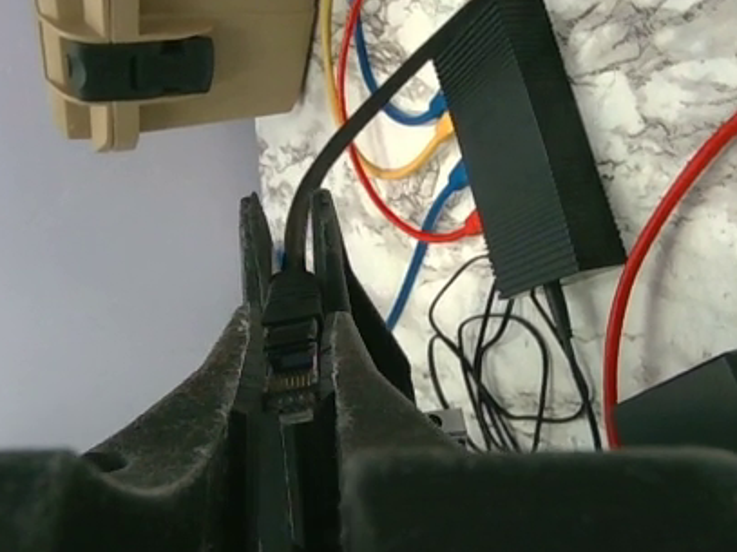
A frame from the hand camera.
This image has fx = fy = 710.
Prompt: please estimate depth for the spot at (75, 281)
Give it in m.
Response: 0.788

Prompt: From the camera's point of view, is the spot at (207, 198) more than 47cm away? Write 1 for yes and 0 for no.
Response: 1

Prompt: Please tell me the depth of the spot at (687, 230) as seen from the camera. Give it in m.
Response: 0.288

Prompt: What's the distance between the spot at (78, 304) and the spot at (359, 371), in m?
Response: 0.764

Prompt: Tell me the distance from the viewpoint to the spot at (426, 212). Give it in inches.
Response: 18.8

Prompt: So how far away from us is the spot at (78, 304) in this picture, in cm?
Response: 79.6

